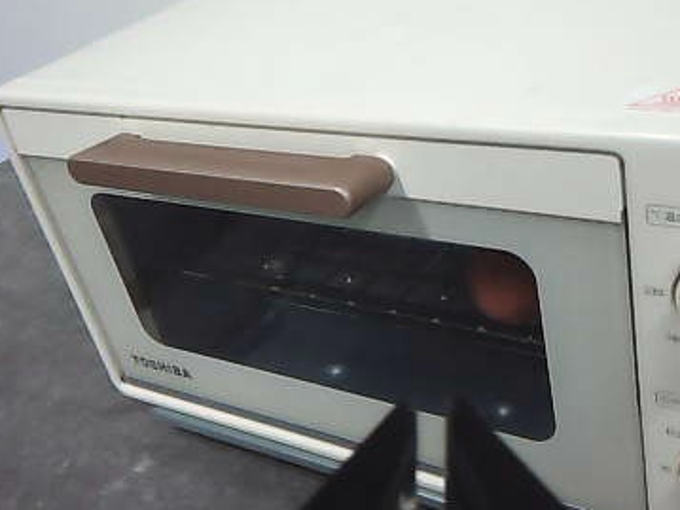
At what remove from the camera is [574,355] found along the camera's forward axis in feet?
0.957

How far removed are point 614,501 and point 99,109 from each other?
257 millimetres

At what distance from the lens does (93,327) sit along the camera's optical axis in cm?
46.7

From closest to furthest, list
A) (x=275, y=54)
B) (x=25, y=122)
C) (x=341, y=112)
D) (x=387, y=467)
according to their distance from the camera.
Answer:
(x=387, y=467) → (x=341, y=112) → (x=275, y=54) → (x=25, y=122)

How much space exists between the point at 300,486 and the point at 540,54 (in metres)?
0.251

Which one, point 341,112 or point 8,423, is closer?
point 341,112

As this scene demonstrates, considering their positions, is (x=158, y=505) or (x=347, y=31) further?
(x=158, y=505)

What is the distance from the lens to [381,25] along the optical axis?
1.204 ft

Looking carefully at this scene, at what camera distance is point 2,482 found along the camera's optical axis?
49.3cm

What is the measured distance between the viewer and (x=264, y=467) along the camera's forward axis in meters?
0.454

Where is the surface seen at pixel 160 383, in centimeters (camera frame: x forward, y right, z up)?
(46.8, -9.4, -6.8)

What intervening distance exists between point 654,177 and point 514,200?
1.86 inches

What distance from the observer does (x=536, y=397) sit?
31.6cm

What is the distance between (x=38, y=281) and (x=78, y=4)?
0.469m

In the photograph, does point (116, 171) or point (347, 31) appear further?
point (347, 31)

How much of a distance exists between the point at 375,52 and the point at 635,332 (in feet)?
0.491

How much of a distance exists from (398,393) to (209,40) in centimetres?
18.3

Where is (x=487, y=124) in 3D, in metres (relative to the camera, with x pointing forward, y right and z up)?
(0.260, 0.046, 0.041)

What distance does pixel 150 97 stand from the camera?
348 mm

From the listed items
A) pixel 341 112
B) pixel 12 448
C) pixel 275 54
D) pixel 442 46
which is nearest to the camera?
pixel 341 112

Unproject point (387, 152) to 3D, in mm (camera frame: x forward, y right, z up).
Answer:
(286, 16, 34)

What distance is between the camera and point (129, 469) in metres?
0.479

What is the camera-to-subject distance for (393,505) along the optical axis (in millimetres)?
92
